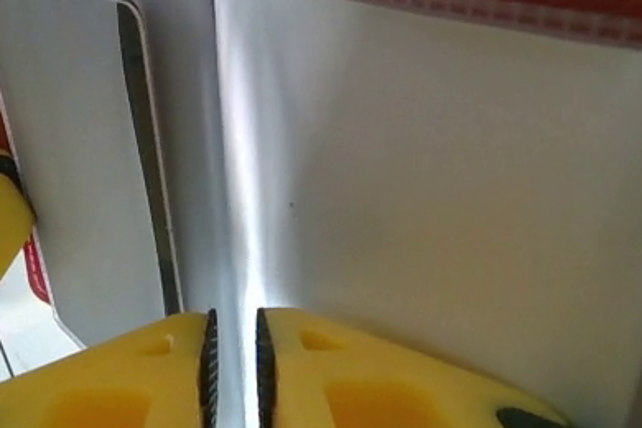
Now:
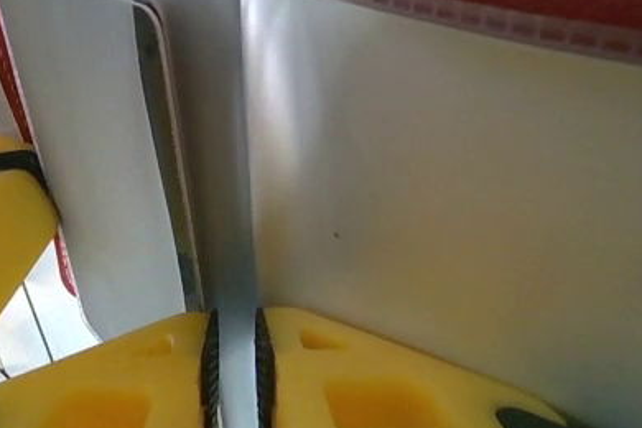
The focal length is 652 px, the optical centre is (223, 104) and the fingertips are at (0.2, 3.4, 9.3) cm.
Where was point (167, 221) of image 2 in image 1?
[147, 219]
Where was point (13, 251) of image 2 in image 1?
out of view
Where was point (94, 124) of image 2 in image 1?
[78, 121]
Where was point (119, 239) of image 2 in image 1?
[97, 239]
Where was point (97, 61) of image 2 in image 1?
[81, 60]
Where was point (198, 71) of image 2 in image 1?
[175, 69]
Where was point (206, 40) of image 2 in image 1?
[182, 37]
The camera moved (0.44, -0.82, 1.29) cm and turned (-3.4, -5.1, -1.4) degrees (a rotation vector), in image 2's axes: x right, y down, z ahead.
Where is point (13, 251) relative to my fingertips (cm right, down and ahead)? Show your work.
Match in image 1: out of view, so can't triangulate
Depth by eye ≈ 12.7 cm
Right of the camera = (x - centre x) · depth / focal length = (13 - 223) · 12.7 / 652 = -4.1 cm
Down from the camera = (y - centre y) · depth / focal length = (251 - 104) · 12.7 / 652 = 2.9 cm
Offset = (right, down, depth) - fingertips = (-4.1, 2.9, 12.7) - (0.2, 3.4, 9.3) = (-4.3, -0.5, 3.4) cm
Between the fingers? no
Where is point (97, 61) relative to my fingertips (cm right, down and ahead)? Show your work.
Match in image 1: (81, 60)
Lens distortion: small
With the camera's turn undone = (81, 60) rotated by (3.4, 5.1, 1.4) degrees = (142, 19)
Shift in x = 142 - 97 = 45 px
Pixels from centre = 142 - 223 = -81 px
Depth = (focal length · move right - pixels from centre · move ahead) / shift = (652 · 0.44 - (-81) · 1.29) / 45 = (286.88 - (-104.49)) / 45 = 391.37 / 45 = 8.7 cm
Right of the camera = (x - centre x) · depth / focal length = (97 - 223) · 8.7 / 652 = -1.7 cm
Down from the camera = (y - centre y) · depth / focal length = (61 - 104) · 8.7 / 652 = -0.6 cm
Offset = (right, down, depth) - fingertips = (-1.7, -0.6, 8.7) - (0.2, 3.4, 9.3) = (-1.9, -4.0, -0.6) cm
Between the fingers? no
